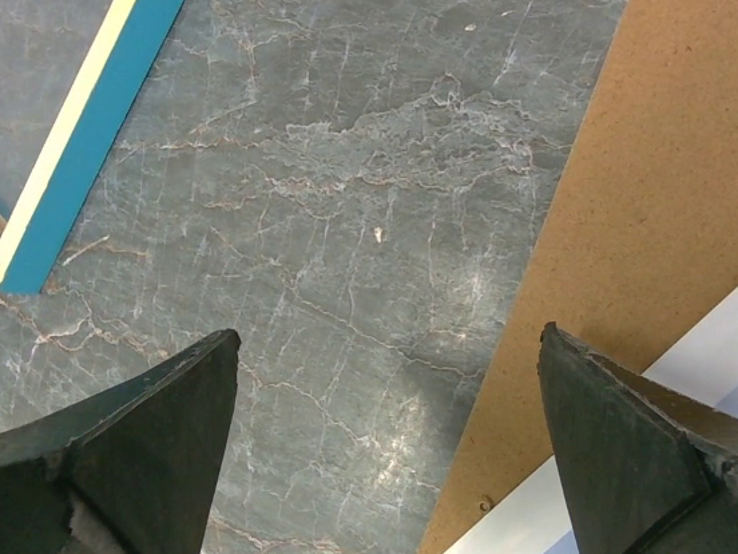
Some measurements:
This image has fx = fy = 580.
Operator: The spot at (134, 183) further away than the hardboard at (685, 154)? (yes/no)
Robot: yes
